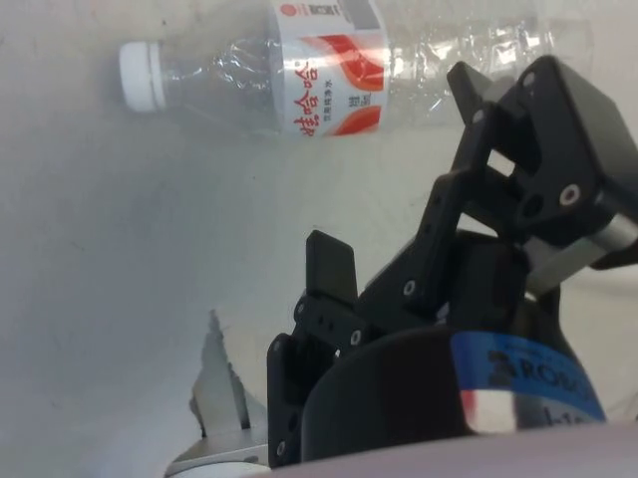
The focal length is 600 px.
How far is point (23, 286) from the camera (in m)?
0.397
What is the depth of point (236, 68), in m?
0.273
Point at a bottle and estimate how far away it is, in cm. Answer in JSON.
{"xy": [328, 70], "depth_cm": 27.1}
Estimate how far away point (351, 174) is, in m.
0.388
